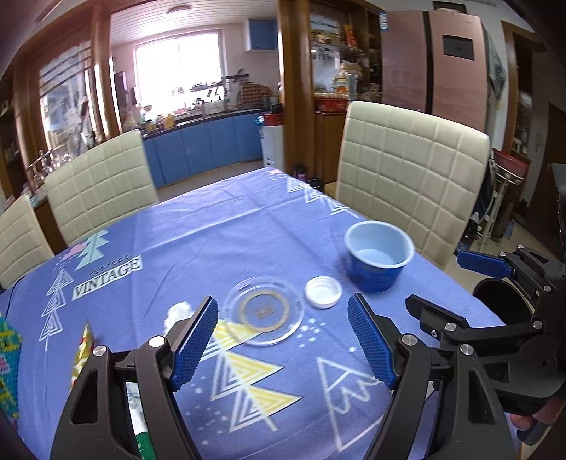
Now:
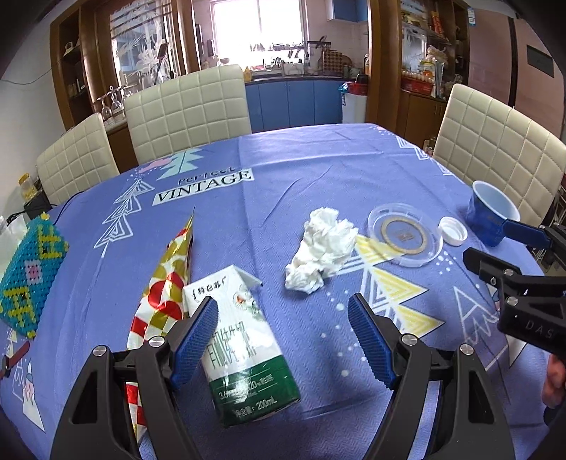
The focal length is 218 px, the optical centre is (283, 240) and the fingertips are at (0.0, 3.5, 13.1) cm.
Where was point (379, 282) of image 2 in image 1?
[231, 366]
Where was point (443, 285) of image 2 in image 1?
[303, 358]
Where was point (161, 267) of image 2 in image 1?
[75, 369]
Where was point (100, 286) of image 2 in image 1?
[49, 376]
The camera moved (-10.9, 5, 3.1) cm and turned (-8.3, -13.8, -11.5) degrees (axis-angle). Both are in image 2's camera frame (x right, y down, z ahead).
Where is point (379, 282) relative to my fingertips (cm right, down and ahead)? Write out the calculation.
In image 1: (231, 366)
Lens distortion: too large to triangulate
Depth by eye ≈ 17.7 cm
Right of the camera ≈ 8.5 cm
Down from the camera ≈ 3.7 cm
From the fingertips = (right, down, depth) - fingertips = (8.5, 3.7, 17.7) - (0.0, 3.5, 13.1) = (8.5, 0.2, 4.6) cm
Between the fingers? no
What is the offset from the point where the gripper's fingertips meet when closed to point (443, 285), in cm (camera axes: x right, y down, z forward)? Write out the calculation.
In image 1: (303, 358)
Lens distortion: too large to triangulate
Depth by eye ≈ 16.5 cm
Right of the camera ≈ 15.5 cm
Down from the camera ≈ 4.3 cm
From the fingertips = (right, down, depth) - fingertips = (15.5, 4.3, 16.5) - (0.0, 3.5, 13.1) = (15.5, 0.8, 3.4) cm
Between the fingers? no
